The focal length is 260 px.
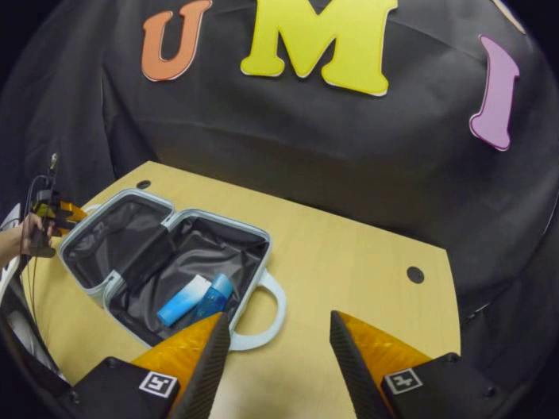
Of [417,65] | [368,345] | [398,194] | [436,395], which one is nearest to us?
[436,395]

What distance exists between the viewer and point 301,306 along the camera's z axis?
0.480 m

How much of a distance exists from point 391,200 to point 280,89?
0.460 m

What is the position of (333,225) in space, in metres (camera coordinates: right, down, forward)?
(0.151, 0.049, 0.722)

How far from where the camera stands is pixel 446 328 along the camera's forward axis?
433 millimetres

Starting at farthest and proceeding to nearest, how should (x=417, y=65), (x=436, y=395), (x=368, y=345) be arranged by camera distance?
(x=417, y=65), (x=368, y=345), (x=436, y=395)

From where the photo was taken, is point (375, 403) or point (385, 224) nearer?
point (375, 403)

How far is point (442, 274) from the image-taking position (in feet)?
1.914

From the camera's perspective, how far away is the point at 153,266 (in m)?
0.455

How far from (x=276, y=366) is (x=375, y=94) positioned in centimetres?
68.7

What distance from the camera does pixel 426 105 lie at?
0.523m

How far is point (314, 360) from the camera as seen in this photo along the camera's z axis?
376 mm

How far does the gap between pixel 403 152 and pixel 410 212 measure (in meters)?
0.206

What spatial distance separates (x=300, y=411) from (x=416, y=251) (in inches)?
22.14

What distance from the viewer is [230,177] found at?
2.705 ft

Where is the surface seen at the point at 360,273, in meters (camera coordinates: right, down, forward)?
(0.192, 0.165, 0.572)

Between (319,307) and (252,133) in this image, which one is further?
(252,133)

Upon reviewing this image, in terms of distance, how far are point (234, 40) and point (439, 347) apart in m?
0.959

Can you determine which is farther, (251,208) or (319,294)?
(251,208)

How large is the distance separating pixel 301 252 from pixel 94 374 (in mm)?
573

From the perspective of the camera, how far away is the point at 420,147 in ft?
1.926

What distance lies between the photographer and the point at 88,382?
0.054m

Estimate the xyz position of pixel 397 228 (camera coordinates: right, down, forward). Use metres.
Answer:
(0.365, 0.060, 0.747)
